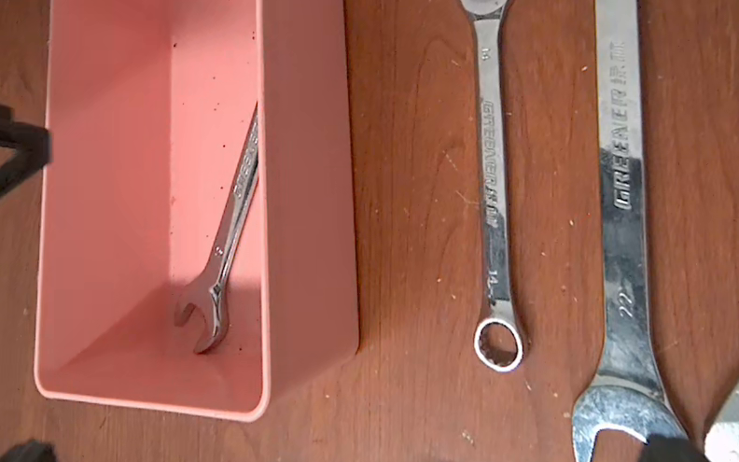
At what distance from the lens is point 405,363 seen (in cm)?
31.9

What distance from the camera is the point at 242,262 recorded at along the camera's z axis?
14.73 inches

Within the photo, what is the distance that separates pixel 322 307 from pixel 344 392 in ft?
0.19

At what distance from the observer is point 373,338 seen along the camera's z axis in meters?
0.33

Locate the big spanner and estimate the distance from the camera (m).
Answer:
[620, 116], 0.260 m

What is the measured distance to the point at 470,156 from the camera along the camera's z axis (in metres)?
0.30

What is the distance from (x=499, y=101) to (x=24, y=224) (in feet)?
1.28

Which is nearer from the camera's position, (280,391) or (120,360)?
(280,391)

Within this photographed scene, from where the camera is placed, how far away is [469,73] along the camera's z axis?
0.984ft

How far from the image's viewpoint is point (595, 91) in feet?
0.89

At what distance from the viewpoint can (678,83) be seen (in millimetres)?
254

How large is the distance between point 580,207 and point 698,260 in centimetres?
4.8

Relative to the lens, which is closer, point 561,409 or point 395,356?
point 561,409

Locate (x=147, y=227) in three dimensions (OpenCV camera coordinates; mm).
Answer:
(-138, -5, 392)

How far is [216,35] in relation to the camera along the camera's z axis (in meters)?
0.39

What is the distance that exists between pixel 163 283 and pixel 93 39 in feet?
0.48

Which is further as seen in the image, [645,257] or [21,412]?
[21,412]

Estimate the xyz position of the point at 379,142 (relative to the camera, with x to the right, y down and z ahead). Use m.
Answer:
(0.005, -0.045, 0.326)
